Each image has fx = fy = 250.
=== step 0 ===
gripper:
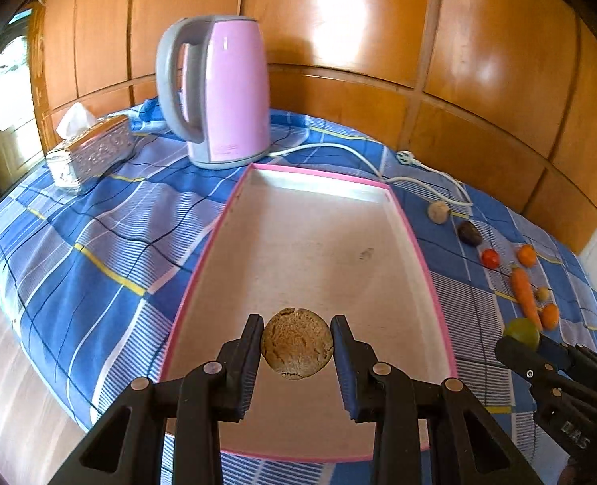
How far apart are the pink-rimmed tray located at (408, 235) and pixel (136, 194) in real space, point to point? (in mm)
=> 361 mm.
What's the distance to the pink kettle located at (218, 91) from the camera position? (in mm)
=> 273 mm.
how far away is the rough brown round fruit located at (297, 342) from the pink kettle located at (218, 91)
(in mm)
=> 321 mm.
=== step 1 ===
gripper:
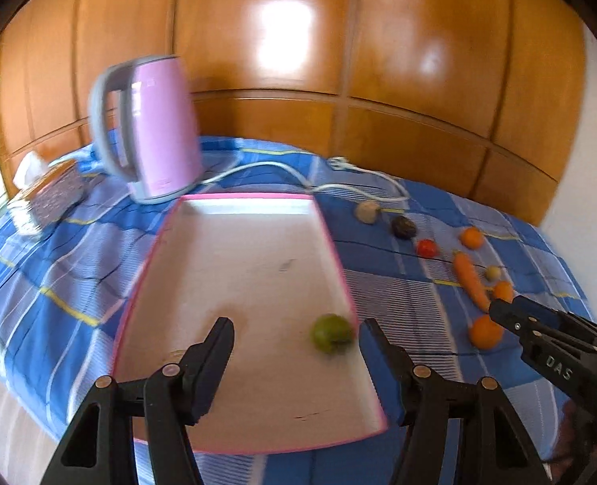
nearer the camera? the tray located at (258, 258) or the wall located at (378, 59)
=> The tray.
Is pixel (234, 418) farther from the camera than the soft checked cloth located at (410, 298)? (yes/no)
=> No.
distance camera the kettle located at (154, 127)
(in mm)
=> 285 mm.
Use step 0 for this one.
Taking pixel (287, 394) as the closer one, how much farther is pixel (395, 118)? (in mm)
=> 301 mm.
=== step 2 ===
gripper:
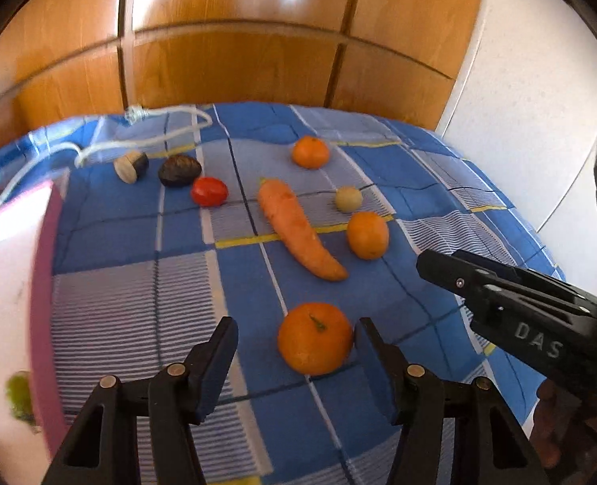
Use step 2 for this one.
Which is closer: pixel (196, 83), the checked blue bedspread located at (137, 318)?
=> The checked blue bedspread located at (137, 318).
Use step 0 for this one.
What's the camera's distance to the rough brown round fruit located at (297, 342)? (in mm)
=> 101 mm.
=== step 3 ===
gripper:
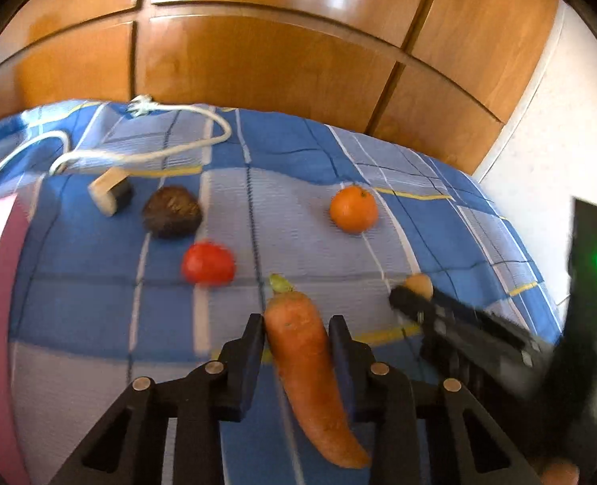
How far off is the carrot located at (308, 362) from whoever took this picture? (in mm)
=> 97 mm.
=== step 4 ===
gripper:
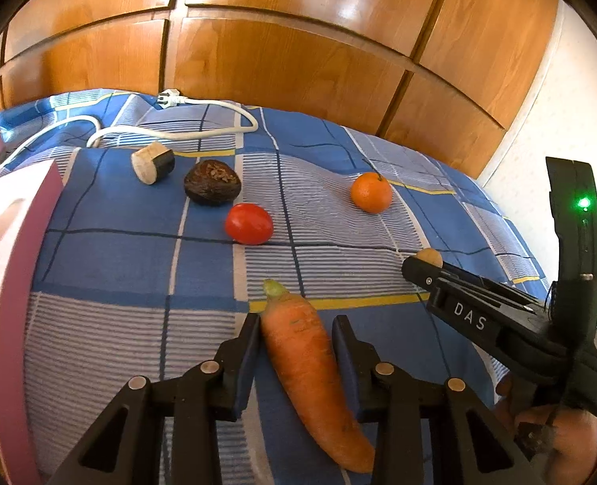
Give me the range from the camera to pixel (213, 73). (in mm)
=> 287 mm.
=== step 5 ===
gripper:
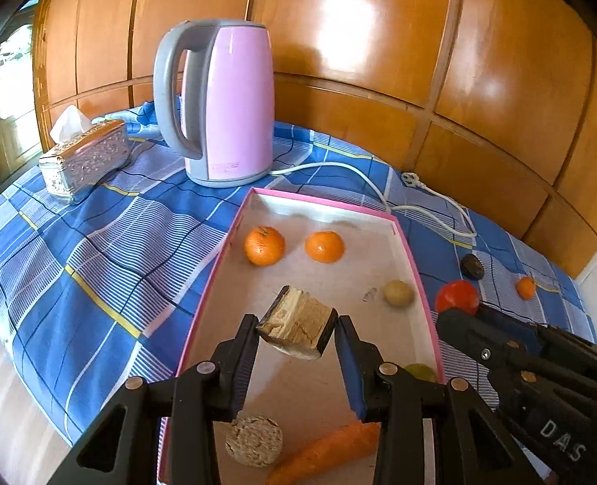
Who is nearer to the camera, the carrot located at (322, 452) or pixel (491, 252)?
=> The carrot located at (322, 452).
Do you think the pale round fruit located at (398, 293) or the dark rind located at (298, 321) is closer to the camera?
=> The dark rind.
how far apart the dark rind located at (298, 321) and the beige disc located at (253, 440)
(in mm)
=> 79 mm.
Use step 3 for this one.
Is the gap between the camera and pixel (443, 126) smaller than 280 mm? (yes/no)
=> No.
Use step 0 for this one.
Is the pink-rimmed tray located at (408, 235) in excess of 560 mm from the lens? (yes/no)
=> No.
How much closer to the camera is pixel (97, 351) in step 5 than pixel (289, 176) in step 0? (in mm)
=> 173 mm.
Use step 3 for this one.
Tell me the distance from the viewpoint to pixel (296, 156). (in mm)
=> 247 mm.
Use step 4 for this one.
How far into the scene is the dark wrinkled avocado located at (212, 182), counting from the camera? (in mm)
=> 165 mm.
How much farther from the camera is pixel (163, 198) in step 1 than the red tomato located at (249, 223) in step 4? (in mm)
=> 202 mm.
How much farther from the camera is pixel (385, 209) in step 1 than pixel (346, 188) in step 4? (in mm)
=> 162 mm.
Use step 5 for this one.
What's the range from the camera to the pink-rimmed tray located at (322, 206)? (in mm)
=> 299 mm.
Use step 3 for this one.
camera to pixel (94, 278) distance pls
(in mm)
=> 113 mm.
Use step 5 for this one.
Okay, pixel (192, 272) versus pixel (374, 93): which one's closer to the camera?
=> Pixel (192, 272).
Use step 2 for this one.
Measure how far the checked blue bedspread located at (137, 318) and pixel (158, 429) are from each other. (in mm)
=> 102 mm.
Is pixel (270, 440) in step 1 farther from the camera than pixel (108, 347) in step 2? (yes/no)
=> Yes.
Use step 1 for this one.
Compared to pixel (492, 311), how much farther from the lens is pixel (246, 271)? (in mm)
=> 108 mm.
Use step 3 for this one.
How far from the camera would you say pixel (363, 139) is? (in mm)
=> 348 mm.
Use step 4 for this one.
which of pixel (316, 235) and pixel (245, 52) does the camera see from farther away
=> Pixel (245, 52).
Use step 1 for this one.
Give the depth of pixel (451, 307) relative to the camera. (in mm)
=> 244 mm.
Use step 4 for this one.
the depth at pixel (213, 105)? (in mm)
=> 273 mm.
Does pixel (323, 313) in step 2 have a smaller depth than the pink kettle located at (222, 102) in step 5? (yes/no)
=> Yes.
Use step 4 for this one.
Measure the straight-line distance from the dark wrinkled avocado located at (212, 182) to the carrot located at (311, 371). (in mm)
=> 139 mm.
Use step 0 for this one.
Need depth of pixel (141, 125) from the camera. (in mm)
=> 541 mm.
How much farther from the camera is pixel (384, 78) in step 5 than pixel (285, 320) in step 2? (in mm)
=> 247 mm.
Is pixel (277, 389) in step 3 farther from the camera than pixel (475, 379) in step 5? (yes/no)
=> No.
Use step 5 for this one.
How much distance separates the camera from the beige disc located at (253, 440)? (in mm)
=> 102 mm.
